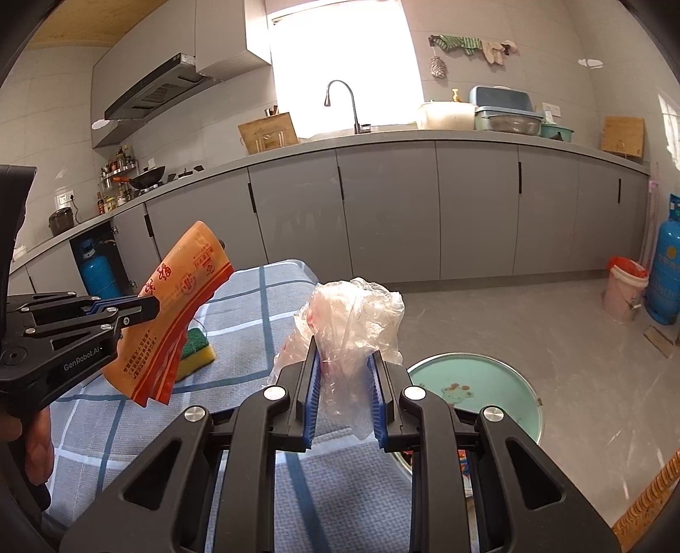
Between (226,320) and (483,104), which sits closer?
(226,320)

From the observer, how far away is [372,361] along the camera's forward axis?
10.1cm

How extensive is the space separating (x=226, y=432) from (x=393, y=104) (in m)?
1.736

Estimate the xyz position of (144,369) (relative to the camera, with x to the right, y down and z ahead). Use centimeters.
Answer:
(-14.7, 6.7, 14.8)

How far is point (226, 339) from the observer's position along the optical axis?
31.8 centimetres

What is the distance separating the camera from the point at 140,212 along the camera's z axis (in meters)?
1.282

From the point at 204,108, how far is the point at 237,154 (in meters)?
0.511

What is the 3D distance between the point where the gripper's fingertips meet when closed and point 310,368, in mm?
39

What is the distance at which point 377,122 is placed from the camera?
1.404m

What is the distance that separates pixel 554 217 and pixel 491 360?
113.2 cm

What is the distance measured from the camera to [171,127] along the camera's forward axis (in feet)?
5.065

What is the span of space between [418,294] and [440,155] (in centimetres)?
67.5

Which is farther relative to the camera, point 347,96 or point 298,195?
point 347,96

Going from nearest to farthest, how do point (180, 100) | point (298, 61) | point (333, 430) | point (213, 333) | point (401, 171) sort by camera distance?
point (333, 430) < point (213, 333) < point (401, 171) < point (298, 61) < point (180, 100)

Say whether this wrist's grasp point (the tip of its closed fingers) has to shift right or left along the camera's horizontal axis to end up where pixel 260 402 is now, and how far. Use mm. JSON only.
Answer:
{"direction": "left", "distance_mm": 25}

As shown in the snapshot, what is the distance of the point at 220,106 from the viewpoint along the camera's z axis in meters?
1.450

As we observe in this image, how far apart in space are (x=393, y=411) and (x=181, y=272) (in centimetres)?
19.0

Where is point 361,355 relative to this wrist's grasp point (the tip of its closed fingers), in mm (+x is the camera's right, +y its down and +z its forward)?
(8, -4, -20)

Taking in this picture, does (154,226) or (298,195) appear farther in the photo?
(154,226)

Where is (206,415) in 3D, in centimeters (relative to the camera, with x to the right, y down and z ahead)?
(-3.9, 3.9, 6.1)

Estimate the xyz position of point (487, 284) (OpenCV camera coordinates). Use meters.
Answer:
(0.746, 0.023, 1.189)

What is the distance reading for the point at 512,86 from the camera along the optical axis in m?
1.099

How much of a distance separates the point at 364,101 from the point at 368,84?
4.71 inches

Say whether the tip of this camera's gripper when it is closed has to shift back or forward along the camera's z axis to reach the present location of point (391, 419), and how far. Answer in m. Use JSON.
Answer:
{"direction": "back", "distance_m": 0.061}

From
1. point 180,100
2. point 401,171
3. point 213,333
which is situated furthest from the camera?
point 180,100

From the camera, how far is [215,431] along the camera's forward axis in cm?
6.0

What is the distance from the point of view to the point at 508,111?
0.887m
